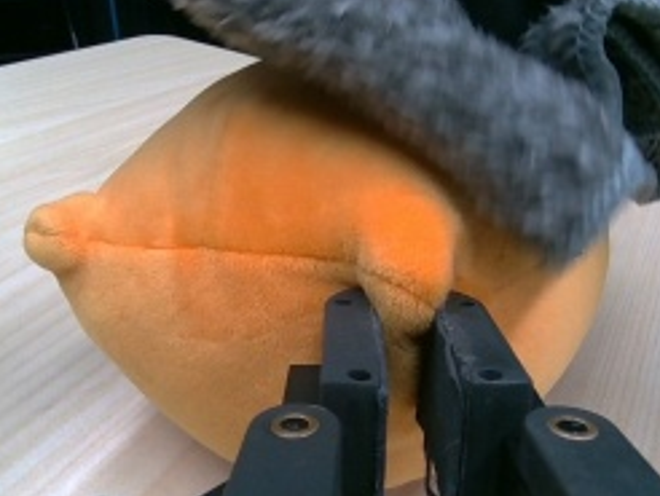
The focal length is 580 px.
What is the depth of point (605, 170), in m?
0.102
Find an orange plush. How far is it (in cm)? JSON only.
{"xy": [272, 207], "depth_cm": 10.5}
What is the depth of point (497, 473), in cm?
7.4
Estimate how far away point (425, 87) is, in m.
0.101
